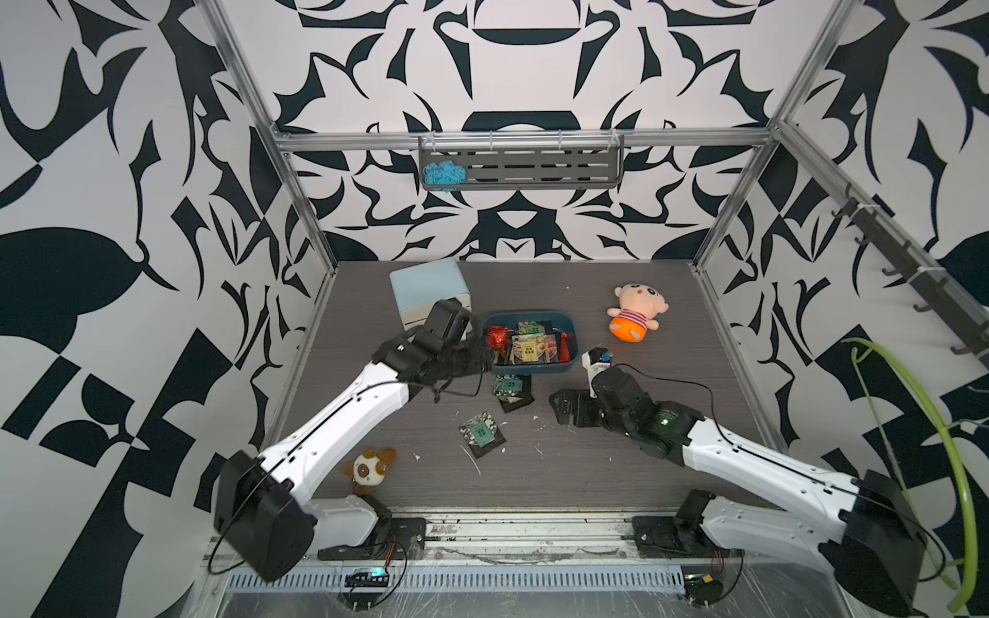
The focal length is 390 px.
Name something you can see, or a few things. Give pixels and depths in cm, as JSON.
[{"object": "bottom red tea bag", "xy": [564, 357], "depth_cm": 98.8}, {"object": "teal plastic storage box", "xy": [515, 341], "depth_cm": 97.5}, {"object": "green hoop tube", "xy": [857, 357], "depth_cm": 71.7}, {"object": "cyan crumpled cloth", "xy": [444, 175], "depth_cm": 92.1}, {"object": "brown white plush dog", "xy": [368, 470], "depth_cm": 80.4}, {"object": "pink baby plush doll", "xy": [640, 304], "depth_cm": 102.5}]
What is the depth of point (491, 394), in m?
0.93
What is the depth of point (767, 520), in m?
0.56
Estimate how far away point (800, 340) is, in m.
0.87
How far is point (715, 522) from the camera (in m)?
0.62
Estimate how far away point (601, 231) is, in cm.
117.9
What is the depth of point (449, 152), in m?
0.99
